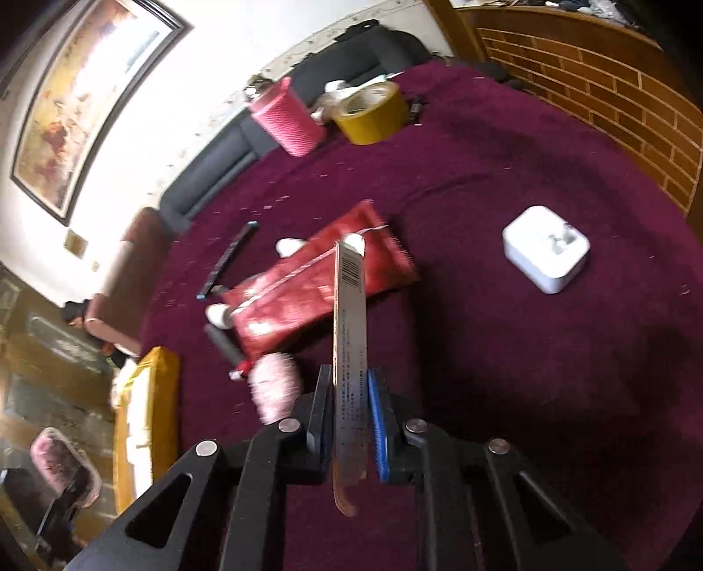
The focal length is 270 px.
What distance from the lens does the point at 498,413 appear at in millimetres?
123

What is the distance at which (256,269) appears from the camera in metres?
0.328

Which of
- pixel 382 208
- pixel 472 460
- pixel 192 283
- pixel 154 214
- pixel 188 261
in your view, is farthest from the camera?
pixel 154 214

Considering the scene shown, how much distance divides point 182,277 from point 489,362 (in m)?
0.580

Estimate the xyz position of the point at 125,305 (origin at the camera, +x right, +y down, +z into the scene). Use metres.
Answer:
(-1.236, 0.013, 1.138)

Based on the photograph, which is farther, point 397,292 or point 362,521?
point 397,292

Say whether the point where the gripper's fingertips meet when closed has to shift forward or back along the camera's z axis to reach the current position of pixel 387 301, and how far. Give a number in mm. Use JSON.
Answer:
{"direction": "forward", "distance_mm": 71}

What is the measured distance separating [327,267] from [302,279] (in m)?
0.023

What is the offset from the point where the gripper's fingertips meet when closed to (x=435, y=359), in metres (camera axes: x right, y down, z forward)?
(0.054, -0.002, 0.031)

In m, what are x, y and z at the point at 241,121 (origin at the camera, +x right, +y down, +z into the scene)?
(-0.562, -0.966, 1.120)

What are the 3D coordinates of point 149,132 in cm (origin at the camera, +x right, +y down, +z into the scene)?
(-126.1, -108.5, 111.0)

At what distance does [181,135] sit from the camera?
1212 mm

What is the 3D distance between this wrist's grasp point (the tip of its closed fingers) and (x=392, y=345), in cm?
6.1

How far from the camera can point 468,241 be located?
0.183m

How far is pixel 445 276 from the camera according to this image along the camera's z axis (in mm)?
182

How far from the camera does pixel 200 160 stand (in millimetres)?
1231

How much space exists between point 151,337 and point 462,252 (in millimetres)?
609

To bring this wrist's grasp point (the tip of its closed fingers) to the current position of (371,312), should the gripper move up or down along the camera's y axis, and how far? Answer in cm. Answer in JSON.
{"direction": "up", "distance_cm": 2.9}

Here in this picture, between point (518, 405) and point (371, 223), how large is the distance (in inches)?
6.75

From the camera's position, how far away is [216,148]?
46.72 inches

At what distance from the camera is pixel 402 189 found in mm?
249

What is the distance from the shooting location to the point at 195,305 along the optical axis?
40.2 centimetres

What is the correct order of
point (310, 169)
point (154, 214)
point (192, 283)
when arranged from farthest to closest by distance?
point (154, 214) > point (192, 283) > point (310, 169)

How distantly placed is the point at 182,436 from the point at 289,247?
280mm

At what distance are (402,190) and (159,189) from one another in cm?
196.2

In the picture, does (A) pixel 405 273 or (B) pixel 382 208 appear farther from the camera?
(B) pixel 382 208

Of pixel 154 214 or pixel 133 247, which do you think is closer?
pixel 133 247
